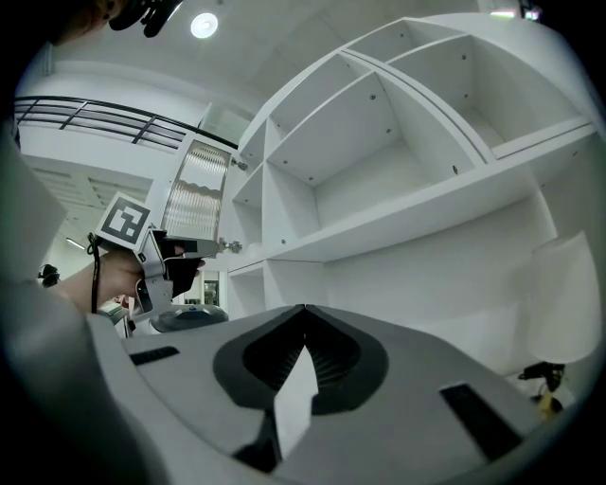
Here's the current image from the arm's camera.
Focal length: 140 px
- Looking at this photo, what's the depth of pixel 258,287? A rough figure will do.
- 0.56m.
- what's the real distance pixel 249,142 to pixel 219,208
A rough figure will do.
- 0.40m.
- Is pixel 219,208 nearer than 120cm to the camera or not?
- Yep.
